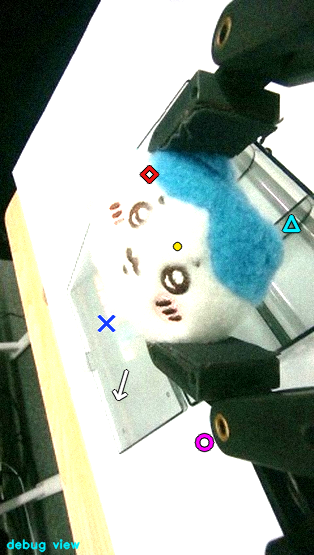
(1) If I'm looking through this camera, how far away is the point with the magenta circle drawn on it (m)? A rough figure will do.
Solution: Approximately 0.21 m
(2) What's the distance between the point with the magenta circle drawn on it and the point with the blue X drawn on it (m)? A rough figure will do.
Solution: Approximately 0.14 m
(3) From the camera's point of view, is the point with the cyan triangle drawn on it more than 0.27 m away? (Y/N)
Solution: N
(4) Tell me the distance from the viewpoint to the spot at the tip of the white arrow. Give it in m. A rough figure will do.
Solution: Approximately 0.27 m
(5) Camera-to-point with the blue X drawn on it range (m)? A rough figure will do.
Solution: Approximately 0.29 m
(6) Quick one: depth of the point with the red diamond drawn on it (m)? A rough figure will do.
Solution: Approximately 0.07 m
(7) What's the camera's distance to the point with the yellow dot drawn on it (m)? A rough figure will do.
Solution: Approximately 0.07 m
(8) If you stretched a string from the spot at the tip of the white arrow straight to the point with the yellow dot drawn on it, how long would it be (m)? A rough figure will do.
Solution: Approximately 0.24 m
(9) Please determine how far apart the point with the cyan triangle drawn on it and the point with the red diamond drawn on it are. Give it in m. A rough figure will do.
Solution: Approximately 0.14 m
